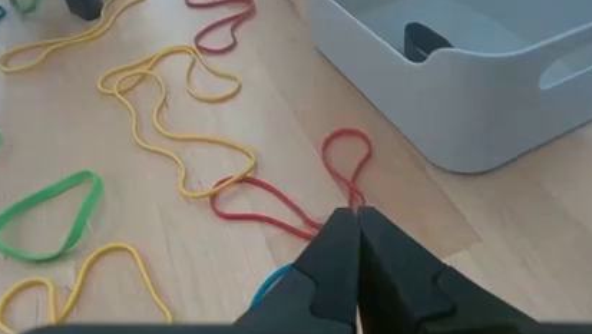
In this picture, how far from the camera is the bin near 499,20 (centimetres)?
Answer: 33.4 cm.
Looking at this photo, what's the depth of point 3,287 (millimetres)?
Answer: 231 mm.
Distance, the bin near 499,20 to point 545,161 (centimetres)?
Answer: 13.6 cm.
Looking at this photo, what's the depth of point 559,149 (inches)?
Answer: 9.9 in.
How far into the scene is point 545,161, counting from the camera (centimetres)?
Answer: 24.7 cm.
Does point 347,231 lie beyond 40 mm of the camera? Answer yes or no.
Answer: Yes.
